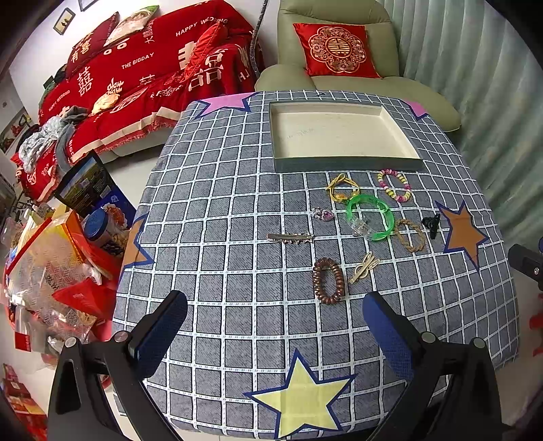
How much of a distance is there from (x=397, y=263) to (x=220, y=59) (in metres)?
0.97

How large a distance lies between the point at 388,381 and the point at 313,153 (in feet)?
1.25

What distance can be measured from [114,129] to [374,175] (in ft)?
4.46

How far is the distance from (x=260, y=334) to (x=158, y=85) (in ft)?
4.33

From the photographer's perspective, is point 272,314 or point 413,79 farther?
point 413,79

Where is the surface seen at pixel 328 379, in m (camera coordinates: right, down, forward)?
(0.064, 0.174, 0.197)

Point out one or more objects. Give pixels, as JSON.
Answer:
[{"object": "coiled brown hair tie", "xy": [328, 280]}]

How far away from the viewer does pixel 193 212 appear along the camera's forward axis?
0.32 metres

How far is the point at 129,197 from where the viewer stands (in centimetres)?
101.4

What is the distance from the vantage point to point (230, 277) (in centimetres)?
26.6

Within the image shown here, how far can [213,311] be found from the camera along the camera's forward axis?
0.807ft

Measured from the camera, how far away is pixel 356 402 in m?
0.18

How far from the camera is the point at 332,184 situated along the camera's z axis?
0.31 m

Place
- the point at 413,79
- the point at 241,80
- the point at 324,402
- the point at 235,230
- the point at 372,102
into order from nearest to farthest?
1. the point at 324,402
2. the point at 235,230
3. the point at 372,102
4. the point at 241,80
5. the point at 413,79

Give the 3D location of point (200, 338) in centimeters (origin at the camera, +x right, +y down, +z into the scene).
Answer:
(-9.3, 13.5, 22.9)

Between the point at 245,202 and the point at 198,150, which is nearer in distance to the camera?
the point at 245,202

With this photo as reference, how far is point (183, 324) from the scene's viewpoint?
0.780 ft

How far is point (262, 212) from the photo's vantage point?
0.30m
